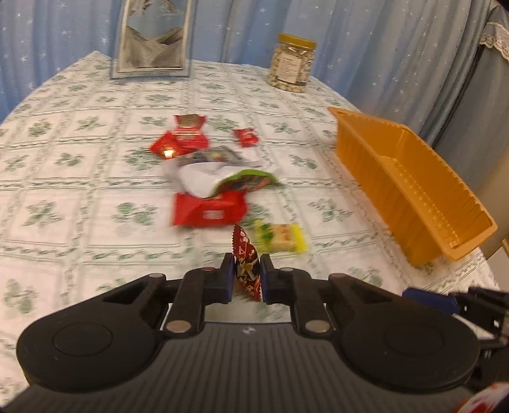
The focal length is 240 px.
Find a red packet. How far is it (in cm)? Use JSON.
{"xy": [210, 210], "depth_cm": 18.9}
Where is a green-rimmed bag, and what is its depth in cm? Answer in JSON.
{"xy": [223, 181], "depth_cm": 18.7}
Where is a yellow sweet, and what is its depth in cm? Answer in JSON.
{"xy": [282, 238], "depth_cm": 19.7}
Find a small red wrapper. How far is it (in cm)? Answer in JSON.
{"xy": [247, 260], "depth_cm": 14.1}
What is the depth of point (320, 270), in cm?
19.3
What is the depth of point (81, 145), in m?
0.244
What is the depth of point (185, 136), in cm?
26.4
